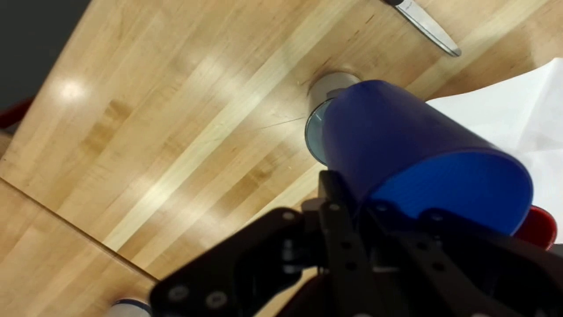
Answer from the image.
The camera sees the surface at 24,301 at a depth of 61.0 cm.
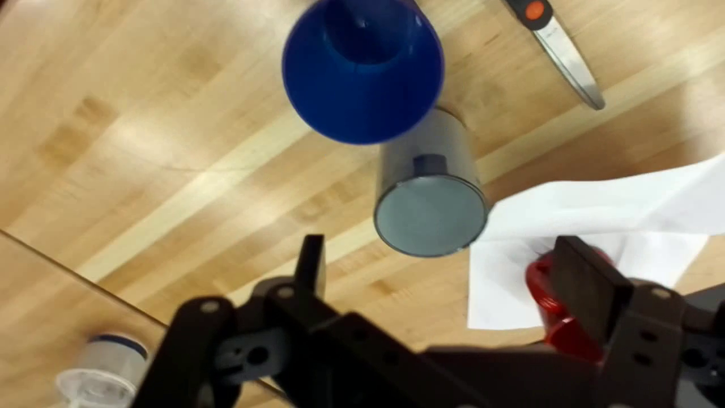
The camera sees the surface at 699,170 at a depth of 27.0 cm.
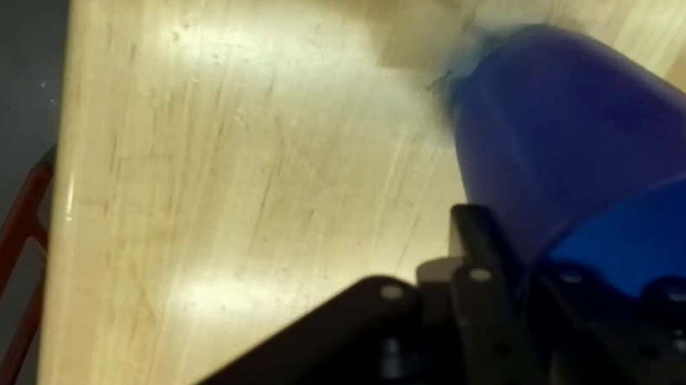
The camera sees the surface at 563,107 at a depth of 15.7 cm.
